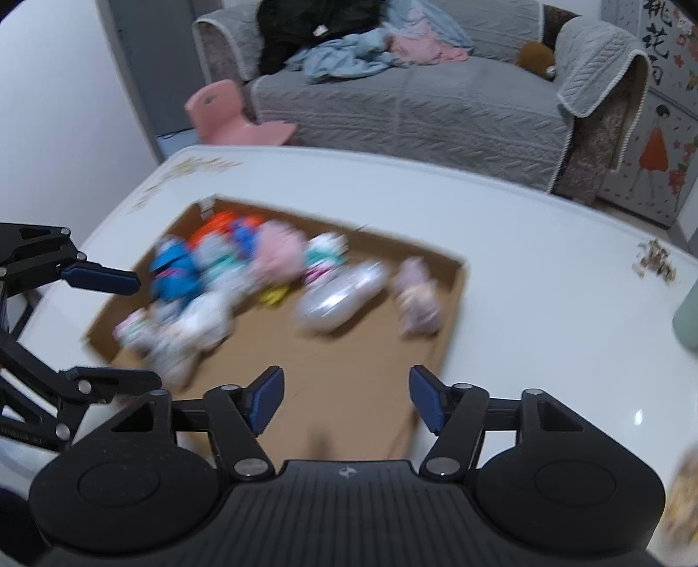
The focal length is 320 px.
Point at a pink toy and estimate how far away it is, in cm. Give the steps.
Location: (279, 253)
Edge pixels: (254, 252), (304, 254)
Apparent span = √((304 - 254)² + (254 - 252)²) = 50 px
True span ≈ 4.2 cm
Depth = focal length × true span / apparent span = 320 × 4.2 / 50 = 26.9 cm
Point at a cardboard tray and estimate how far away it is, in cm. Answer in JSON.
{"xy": [347, 406], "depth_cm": 22.2}
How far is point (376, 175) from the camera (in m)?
0.360
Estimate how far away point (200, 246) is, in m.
0.255
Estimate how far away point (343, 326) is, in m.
0.257
